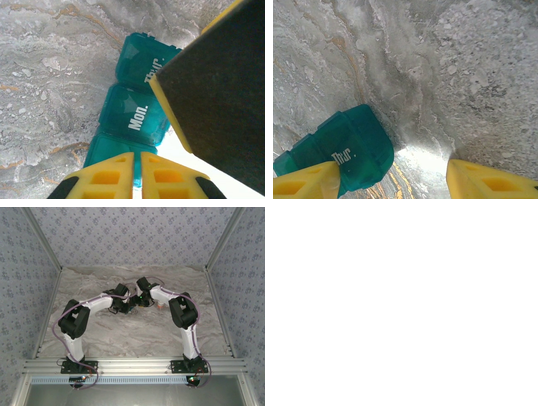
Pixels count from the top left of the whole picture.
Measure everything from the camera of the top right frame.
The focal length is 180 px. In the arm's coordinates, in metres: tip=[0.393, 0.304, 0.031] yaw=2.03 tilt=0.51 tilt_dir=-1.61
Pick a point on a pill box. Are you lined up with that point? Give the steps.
Pill box: at (349, 147)
Going straight down, the gripper lands at: (393, 168)
Offset right in the image ≈ -0.019 m
Offset up in the image ≈ 0.013 m
Image right, in the arm's axes = (cos(yaw), sin(yaw)) = (cos(2.03), sin(2.03)) = (-0.443, 0.896)
Image up, in the arm's axes = (-sin(yaw), cos(yaw)) = (-0.896, -0.443)
Move = offset right * image right + offset up * image up = -0.019 * (-0.443, 0.896) + 0.013 * (-0.896, -0.443) = (-0.003, -0.023) m
Target = tip + move = (0.393, 0.304) + (-0.003, -0.023) = (0.390, 0.281) m
Distance to move = sqrt((-0.003)^2 + (-0.023)^2) = 0.023 m
Lined up (within 0.02 m)? 0.023 >= 0.02, so no
